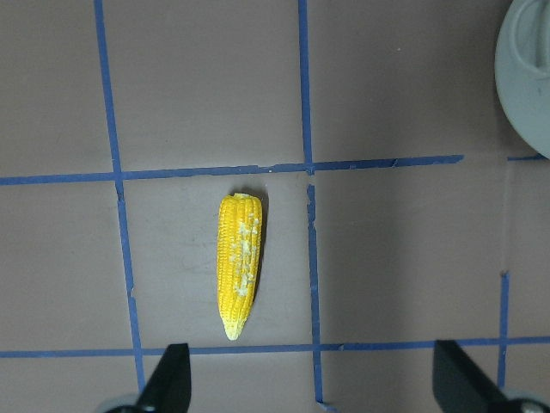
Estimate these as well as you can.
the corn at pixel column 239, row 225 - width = 0.05 m
